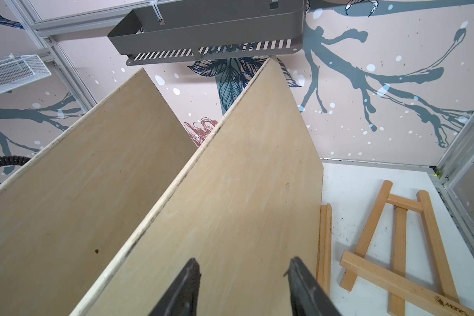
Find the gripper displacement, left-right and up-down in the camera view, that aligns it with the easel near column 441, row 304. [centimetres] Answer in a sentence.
Shift it 29.7 cm to the right and 21.9 cm down.
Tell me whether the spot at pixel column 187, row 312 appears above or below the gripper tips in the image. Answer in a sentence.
In the image, the spot at pixel column 187, row 312 is below the gripper tips.
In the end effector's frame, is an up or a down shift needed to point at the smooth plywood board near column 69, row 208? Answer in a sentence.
In the gripper's frame, pointing straight at the smooth plywood board near column 69, row 208 requires the gripper to move down.
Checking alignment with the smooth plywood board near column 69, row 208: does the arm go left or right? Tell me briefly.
Left, that's it.
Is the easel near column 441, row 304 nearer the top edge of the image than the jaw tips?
No.
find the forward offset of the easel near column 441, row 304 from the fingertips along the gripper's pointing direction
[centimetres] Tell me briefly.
10.0 cm ahead.
